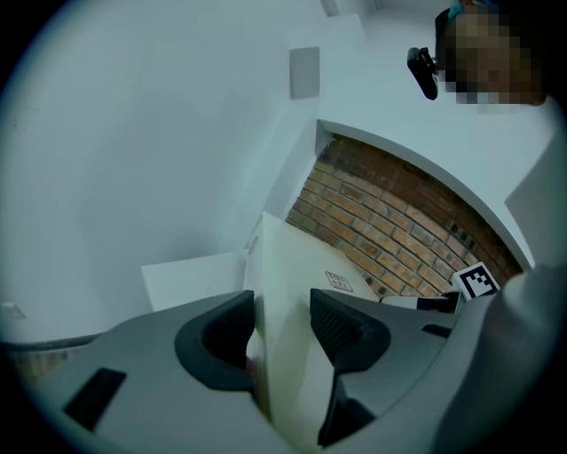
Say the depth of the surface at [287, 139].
About 0.517 m from the camera.
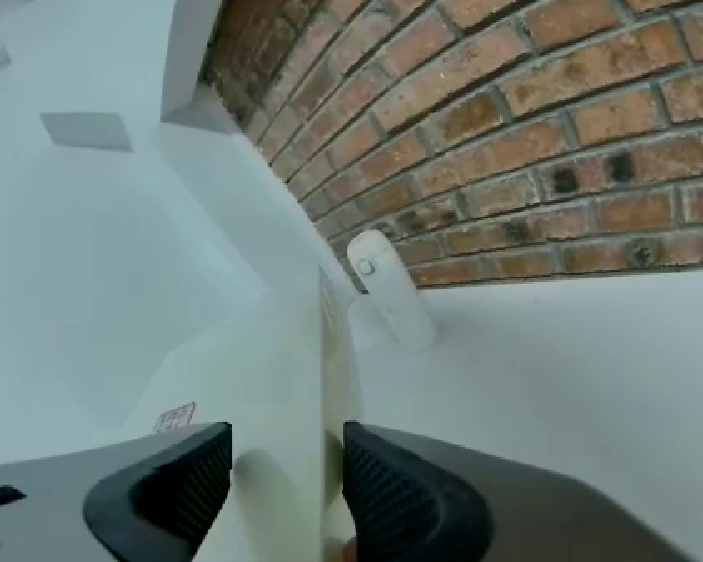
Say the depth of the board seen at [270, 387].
About 0.129 m from the camera.
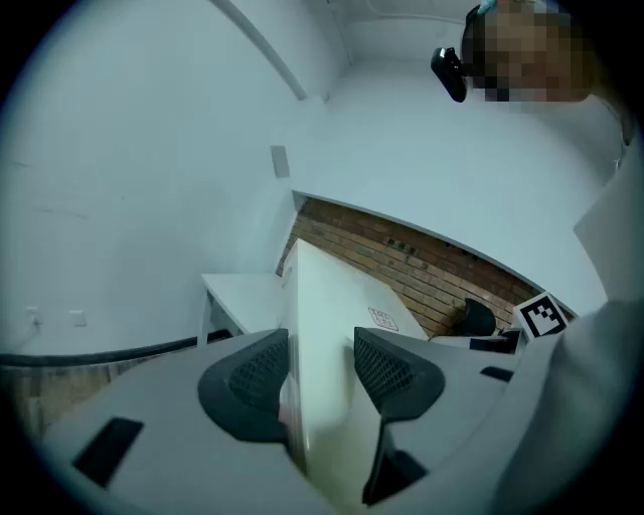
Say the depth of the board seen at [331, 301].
About 0.129 m from the camera.
